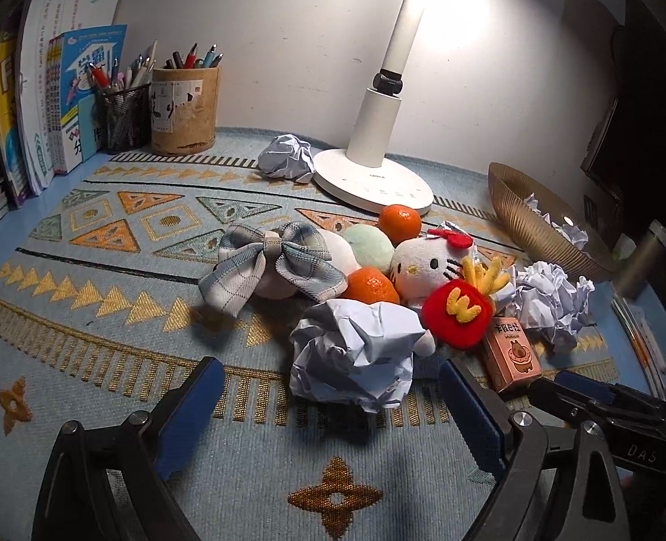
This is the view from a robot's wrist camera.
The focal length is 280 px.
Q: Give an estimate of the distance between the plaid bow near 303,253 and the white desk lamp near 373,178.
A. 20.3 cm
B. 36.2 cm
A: A
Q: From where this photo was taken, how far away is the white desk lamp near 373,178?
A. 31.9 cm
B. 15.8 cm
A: A
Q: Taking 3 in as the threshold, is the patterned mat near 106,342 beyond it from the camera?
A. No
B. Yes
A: B
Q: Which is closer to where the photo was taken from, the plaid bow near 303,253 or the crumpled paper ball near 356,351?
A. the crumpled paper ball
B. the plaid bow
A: A
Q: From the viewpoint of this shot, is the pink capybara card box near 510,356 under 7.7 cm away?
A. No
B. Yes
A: A
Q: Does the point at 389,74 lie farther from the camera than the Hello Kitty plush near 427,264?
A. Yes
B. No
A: A
